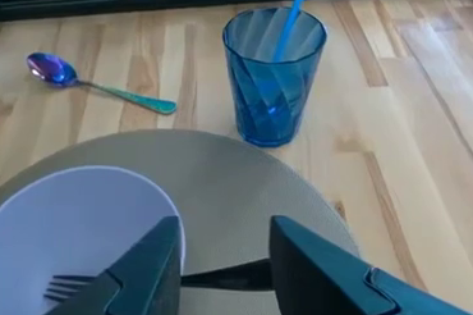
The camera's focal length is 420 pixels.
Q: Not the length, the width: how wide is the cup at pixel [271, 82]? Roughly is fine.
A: 8 centimeters
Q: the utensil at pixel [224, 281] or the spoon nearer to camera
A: The utensil
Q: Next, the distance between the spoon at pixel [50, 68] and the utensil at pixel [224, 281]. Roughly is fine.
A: 38 centimeters
